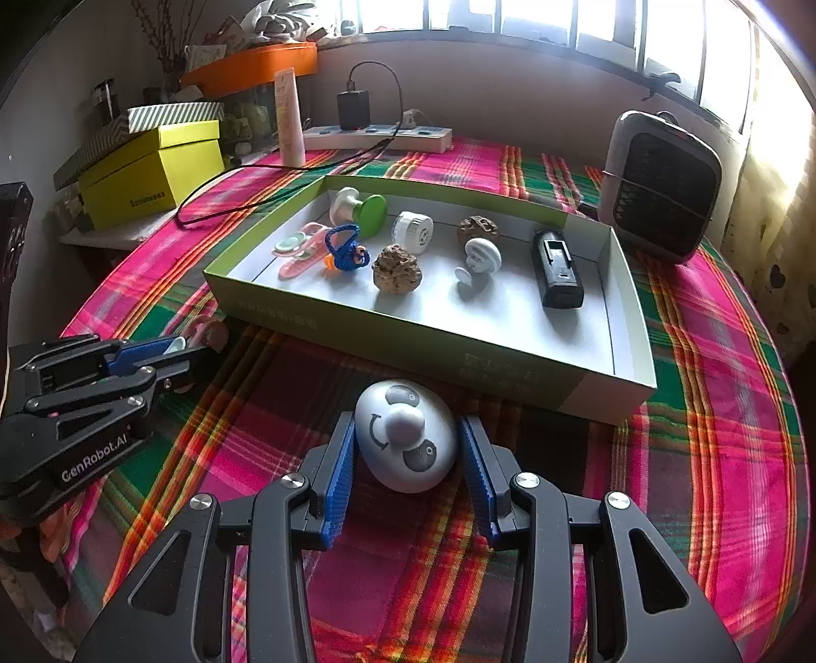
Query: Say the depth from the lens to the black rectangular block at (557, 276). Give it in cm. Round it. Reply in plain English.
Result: The camera's distance to the black rectangular block at (557, 276) comes out to 17 cm.
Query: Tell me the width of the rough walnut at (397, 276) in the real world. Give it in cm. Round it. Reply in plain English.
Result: The rough walnut at (397, 276) is roughly 3 cm across.
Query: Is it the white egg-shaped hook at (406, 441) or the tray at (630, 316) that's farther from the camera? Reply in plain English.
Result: When the white egg-shaped hook at (406, 441) and the tray at (630, 316) are compared by camera distance, the farther is the tray.
